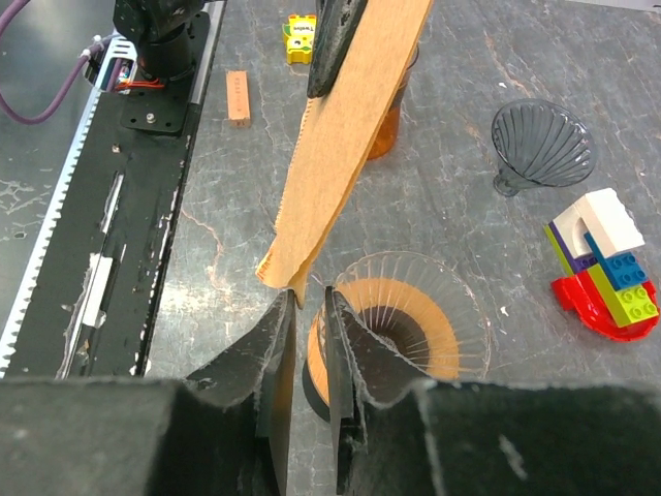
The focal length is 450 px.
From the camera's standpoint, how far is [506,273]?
48.9 centimetres

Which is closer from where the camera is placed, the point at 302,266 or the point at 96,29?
the point at 302,266

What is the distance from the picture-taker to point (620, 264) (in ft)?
1.446

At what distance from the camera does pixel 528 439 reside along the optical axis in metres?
0.032

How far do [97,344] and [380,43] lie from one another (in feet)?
1.339

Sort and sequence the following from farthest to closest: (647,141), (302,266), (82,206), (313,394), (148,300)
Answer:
(647,141)
(82,206)
(148,300)
(313,394)
(302,266)

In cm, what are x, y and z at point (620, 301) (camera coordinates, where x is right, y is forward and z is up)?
(28.0, 43.8, -5.2)

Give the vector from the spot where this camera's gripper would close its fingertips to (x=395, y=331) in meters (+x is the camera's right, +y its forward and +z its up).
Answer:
(0.051, 0.158, -0.040)

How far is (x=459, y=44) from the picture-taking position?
62.5 centimetres

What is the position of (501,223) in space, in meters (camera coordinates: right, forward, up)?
(0.194, 0.515, 0.028)

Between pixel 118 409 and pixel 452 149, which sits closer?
pixel 118 409

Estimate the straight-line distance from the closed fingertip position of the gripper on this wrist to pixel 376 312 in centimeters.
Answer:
16.0

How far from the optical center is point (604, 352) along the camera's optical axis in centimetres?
46.6

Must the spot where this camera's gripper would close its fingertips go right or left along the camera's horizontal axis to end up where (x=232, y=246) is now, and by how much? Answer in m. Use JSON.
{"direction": "left", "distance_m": 0.096}

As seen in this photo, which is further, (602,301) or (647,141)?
(647,141)

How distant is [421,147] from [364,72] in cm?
45.8

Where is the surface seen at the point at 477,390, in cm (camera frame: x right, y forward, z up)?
(1.1, 3.5, -1.1)

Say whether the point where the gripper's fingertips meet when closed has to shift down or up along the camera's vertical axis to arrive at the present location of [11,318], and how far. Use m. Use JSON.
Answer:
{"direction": "down", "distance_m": 0.050}

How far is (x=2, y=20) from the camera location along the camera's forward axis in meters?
0.369

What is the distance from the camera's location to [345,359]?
0.091m

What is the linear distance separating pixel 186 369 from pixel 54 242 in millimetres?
190

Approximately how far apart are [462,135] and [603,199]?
182mm

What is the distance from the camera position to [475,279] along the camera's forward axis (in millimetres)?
482

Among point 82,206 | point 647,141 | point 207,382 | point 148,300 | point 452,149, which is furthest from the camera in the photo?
point 647,141

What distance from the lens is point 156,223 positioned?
465 millimetres

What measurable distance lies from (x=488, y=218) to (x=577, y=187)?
5.13 inches

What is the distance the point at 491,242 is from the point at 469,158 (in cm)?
11.1
